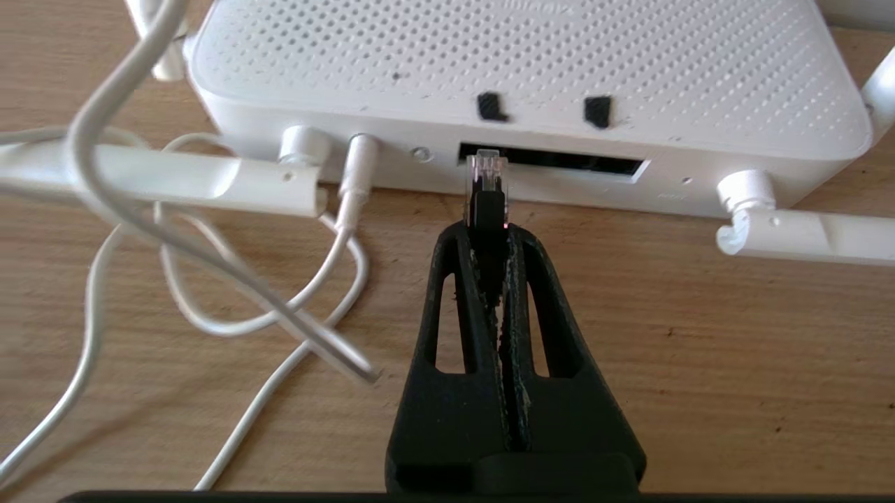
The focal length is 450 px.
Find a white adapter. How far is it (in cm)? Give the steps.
Position in the image: (719, 72)
Edge pixels: (205, 108), (864, 108)
Span in the image = 864 − 205 = 659 px
Actual span ≈ 19.4 cm
Distance = focal length × actual span / span in the image = 450 × 19.4 / 659 = 13.2 cm
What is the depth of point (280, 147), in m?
0.136
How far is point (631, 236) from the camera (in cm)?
15.1
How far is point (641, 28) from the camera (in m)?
0.141
